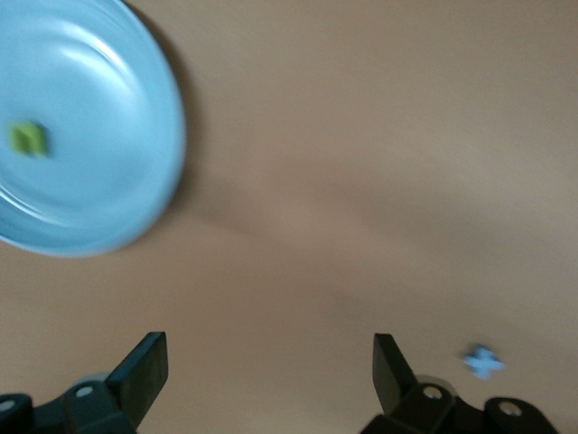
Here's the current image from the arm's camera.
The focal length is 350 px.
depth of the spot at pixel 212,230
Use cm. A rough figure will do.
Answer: Its depth is about 29cm.
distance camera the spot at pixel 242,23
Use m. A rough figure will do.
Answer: Estimated at 0.24m.
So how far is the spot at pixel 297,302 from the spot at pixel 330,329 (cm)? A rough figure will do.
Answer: Estimated: 4cm.
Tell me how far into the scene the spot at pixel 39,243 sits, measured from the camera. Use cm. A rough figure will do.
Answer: It's roughly 27cm from the lens.
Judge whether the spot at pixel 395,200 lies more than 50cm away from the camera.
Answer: No.
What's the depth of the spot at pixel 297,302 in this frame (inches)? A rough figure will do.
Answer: Roughly 12in.
